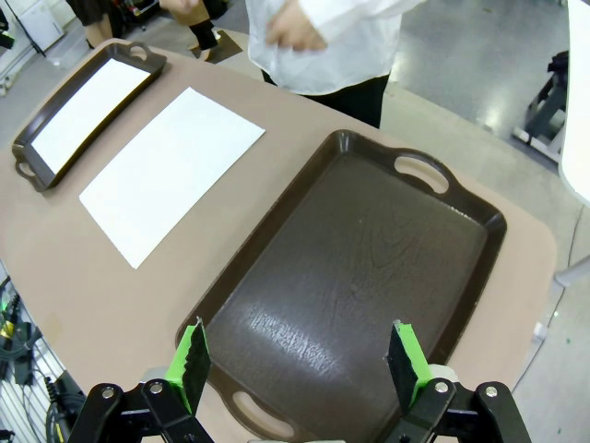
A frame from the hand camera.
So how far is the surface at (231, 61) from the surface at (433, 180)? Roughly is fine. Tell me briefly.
roughly 74 inches

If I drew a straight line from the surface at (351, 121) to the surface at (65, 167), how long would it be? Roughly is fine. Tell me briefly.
21 inches or so.

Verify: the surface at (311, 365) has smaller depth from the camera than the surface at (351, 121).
yes

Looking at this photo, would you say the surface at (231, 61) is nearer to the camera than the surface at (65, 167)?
no

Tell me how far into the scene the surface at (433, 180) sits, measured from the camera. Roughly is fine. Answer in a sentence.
I'd say 18 inches.

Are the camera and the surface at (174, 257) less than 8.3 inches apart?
no

